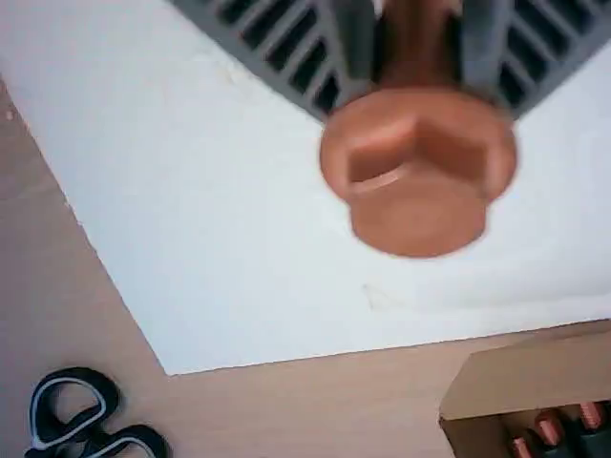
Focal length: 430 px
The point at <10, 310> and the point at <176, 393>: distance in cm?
11.6
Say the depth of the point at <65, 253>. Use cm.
27.4
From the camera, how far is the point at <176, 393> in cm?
27.5
